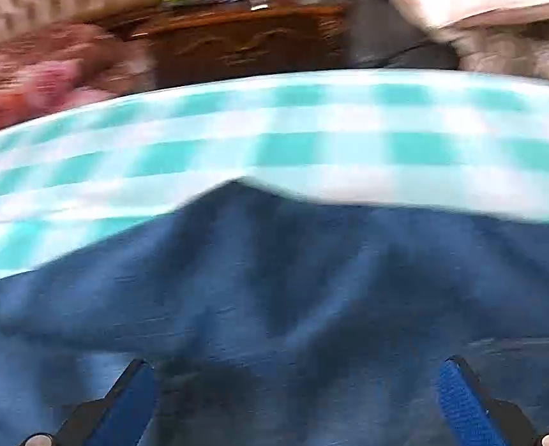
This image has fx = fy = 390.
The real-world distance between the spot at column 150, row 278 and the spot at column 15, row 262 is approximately 16.8 cm.
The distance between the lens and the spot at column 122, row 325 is 20.6 cm.
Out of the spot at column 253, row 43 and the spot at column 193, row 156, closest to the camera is the spot at column 193, row 156.
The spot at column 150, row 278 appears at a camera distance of 22.6 cm.
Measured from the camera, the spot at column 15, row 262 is 29.3 cm away.
